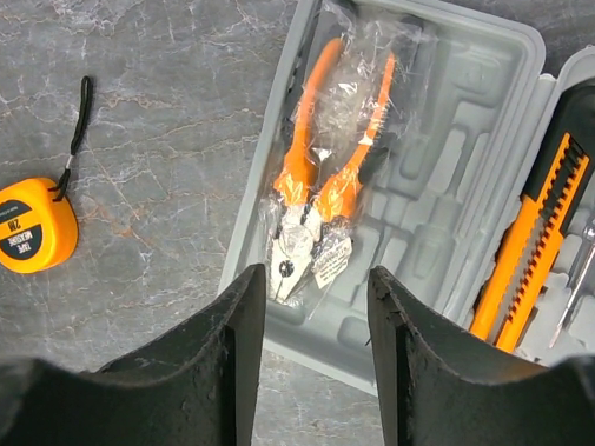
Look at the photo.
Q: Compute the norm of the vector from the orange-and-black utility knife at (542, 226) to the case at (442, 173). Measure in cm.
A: Roughly 6 centimeters.
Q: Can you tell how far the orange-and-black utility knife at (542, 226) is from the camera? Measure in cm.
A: The depth is 22 centimeters.
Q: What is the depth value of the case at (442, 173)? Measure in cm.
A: About 23 centimeters from the camera.
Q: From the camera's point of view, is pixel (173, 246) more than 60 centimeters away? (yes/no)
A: no
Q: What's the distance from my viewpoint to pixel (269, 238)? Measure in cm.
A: The camera is 26 centimeters from pixel (269, 238).
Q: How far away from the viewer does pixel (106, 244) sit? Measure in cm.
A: Somewhere near 32 centimeters.
